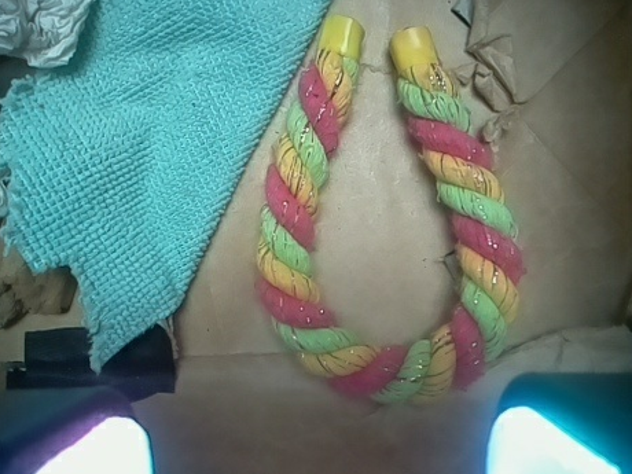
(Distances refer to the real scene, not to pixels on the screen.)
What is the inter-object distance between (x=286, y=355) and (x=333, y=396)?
2.0 centimetres

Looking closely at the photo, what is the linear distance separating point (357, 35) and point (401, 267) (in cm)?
7.1

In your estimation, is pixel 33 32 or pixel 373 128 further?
pixel 373 128

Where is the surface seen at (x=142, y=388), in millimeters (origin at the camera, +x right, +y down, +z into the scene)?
(-55, 48, 140)

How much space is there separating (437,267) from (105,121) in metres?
0.108

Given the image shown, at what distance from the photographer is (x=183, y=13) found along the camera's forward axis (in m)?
0.125

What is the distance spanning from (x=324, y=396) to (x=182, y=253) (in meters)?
0.064

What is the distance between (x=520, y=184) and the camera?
0.476 feet

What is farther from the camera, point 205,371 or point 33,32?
point 205,371

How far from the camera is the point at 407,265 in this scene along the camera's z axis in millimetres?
146

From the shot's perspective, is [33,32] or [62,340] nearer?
[33,32]

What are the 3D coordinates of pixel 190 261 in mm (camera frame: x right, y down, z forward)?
(-38, 7, 138)

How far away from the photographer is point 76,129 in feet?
0.389

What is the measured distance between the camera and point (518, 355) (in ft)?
0.473

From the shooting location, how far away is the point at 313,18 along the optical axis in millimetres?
135

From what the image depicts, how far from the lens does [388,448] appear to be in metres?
0.145

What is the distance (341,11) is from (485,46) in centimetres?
4.6

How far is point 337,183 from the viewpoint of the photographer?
0.467 feet

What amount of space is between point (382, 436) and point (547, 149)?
10.7 cm

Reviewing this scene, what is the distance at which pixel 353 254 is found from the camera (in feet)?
0.474

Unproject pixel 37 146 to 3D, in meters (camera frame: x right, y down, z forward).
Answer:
(-0.072, -0.024, 0.113)
